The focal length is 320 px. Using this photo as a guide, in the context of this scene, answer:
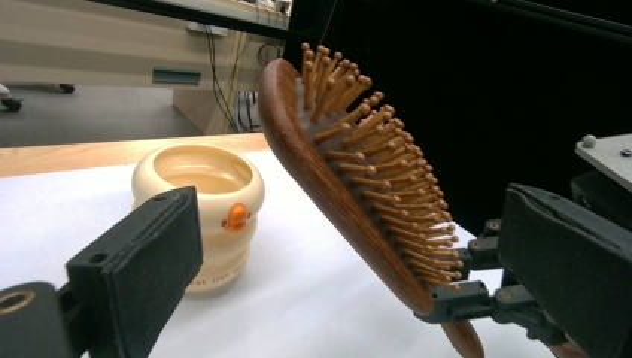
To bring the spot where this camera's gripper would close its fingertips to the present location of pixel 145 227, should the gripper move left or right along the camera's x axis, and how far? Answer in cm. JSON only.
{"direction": "left", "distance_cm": 4.6}

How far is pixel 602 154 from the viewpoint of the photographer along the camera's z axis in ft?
0.55

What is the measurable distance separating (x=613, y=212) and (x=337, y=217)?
158mm

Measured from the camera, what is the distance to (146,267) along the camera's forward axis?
65mm

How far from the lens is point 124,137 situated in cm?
158.8

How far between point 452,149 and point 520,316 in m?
1.20

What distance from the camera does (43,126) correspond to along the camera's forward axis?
1467 millimetres

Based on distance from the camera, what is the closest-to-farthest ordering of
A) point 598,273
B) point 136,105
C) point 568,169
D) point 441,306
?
point 598,273
point 441,306
point 568,169
point 136,105

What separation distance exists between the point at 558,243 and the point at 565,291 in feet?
0.04

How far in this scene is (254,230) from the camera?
0.28 m

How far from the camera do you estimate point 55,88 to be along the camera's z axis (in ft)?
5.81

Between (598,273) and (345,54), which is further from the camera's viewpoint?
(345,54)

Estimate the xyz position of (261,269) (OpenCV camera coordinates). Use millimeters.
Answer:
(-55, 89, 321)

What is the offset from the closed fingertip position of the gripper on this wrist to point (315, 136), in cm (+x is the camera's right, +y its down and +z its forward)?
(-1.0, -2.2, 0.1)

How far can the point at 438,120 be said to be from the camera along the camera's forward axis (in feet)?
4.26

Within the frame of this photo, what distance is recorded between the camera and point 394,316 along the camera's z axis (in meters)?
0.32

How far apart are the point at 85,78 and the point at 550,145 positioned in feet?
5.47

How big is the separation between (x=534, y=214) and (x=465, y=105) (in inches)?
49.87

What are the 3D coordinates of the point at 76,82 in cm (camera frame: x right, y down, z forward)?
(-91.1, -36.5, 121.7)

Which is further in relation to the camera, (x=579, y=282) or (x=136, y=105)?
(x=136, y=105)

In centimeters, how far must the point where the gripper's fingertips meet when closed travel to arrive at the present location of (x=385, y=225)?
2.1

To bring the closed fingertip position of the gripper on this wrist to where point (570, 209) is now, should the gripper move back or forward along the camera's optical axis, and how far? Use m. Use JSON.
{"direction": "back", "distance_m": 0.039}

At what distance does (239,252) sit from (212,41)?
1.41 meters

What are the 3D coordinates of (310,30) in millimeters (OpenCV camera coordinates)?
(-27, -645, 1402)

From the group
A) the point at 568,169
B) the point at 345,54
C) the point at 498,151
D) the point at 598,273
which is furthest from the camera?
the point at 345,54

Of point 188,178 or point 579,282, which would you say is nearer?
point 579,282

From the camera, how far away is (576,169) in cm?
99.4
